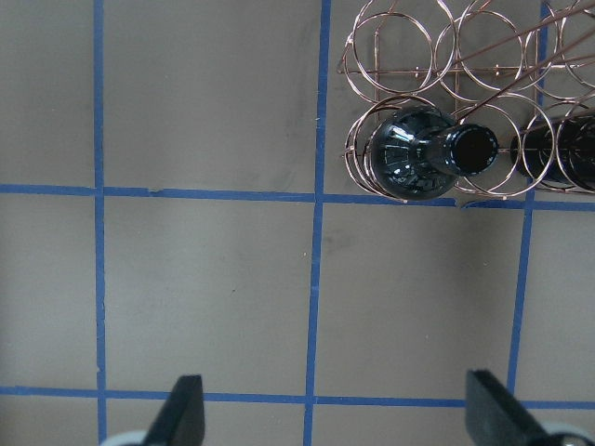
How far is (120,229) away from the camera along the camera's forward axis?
48.3 centimetres

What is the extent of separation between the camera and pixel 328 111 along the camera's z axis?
470mm

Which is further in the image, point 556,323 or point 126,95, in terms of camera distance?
point 556,323

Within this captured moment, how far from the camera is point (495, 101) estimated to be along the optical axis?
0.471m

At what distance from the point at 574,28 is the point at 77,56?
0.539 metres

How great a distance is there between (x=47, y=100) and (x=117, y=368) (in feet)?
1.023

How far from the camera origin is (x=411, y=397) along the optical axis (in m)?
0.508

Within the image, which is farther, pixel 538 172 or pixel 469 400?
pixel 538 172

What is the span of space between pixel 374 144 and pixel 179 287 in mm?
289

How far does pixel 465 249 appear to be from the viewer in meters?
0.488

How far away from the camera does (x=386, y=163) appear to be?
1.036ft

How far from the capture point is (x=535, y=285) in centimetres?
49.3

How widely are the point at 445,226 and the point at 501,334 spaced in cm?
14.5

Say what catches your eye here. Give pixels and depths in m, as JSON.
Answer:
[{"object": "basket", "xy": [401, 46], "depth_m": 0.464}]

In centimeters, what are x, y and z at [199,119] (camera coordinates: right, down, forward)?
(-11.3, -11.0, 47.0)

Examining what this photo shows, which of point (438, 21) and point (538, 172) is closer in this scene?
point (538, 172)

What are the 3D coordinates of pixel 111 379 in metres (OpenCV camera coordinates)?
(-0.225, 0.187, 0.503)

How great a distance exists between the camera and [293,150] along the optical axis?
47.5 centimetres
